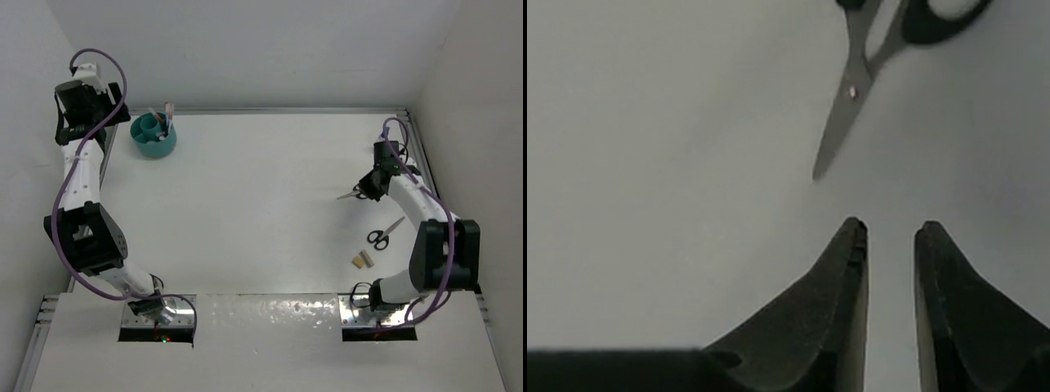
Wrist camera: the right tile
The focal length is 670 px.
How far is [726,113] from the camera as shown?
0.839 ft

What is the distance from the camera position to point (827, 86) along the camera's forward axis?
0.764 ft

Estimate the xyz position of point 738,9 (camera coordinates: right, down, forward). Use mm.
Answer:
(-17, -65, 234)

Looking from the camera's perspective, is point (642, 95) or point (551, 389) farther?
point (642, 95)

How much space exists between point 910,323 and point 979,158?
0.076 metres

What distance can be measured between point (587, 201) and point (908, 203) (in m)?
0.143

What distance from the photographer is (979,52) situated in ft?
0.672

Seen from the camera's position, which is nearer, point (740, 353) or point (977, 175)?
point (740, 353)

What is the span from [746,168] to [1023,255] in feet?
0.354

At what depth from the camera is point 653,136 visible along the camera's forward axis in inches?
10.82

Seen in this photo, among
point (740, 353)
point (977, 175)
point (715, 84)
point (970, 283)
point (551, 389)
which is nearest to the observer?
point (551, 389)

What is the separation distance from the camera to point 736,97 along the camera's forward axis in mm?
250

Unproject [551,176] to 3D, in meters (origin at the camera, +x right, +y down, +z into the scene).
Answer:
(-0.100, -0.009, 0.307)

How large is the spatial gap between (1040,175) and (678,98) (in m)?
0.137

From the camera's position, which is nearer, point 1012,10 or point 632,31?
point 1012,10

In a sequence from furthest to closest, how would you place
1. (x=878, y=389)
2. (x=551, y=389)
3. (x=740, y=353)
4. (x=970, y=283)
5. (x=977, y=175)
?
(x=878, y=389) > (x=977, y=175) > (x=970, y=283) > (x=740, y=353) > (x=551, y=389)

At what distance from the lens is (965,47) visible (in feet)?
0.676

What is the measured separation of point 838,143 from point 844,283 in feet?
0.456

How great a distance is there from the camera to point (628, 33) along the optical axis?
25.8 centimetres

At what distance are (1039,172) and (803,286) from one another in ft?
0.453

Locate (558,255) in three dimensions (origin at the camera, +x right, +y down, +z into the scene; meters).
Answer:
(-0.102, 0.026, 0.328)

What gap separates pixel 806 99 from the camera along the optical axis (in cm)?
23.9

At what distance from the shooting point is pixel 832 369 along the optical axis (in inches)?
2.99
